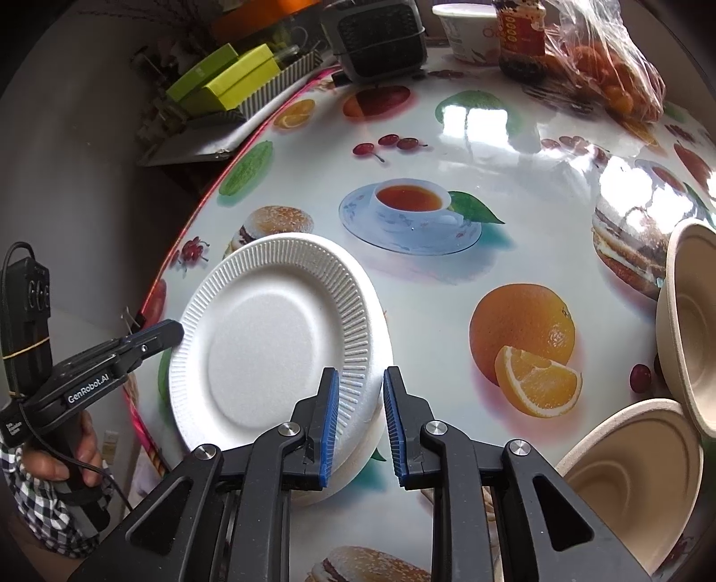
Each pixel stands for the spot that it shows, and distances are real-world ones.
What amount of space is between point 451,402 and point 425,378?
2.0cm

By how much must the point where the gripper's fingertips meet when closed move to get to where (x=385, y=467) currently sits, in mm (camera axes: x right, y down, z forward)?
(15, 54, 4)

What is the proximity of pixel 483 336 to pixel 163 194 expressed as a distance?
3.752 feet

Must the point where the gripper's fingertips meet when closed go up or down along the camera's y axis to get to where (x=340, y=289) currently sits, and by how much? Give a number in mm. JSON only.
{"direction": "up", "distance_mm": 45}

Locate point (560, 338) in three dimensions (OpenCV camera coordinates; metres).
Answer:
(0.115, 0.019, 0.124)

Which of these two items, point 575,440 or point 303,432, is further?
point 575,440

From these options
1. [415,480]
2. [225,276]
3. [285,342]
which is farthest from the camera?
[225,276]

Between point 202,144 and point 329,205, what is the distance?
43.8 centimetres

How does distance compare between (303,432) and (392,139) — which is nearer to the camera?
(303,432)

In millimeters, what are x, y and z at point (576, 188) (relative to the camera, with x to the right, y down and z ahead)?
(166, -89, 146)

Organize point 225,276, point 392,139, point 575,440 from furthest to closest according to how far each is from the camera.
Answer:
1. point 392,139
2. point 225,276
3. point 575,440

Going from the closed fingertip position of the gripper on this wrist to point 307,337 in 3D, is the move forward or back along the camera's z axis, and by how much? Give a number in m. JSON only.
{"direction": "forward", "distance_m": 0.032}

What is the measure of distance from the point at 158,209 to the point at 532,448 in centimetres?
119.0

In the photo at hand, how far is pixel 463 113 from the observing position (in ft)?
0.681

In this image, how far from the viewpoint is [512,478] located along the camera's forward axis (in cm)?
5.6

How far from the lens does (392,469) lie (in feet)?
0.433

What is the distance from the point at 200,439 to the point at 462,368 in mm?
180

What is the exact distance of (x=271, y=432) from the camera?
7.8cm

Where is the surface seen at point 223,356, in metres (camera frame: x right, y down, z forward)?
(-0.099, 0.038, 0.184)

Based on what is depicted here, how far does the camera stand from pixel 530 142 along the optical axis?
0.565 ft

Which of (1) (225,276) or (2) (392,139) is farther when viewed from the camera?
(2) (392,139)

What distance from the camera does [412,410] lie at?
9.1 centimetres

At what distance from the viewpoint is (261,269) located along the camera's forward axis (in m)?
0.187

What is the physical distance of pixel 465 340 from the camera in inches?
5.69

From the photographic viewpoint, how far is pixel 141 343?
14.7 centimetres

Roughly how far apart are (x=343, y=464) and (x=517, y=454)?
0.085m

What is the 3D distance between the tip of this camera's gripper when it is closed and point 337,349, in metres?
0.027
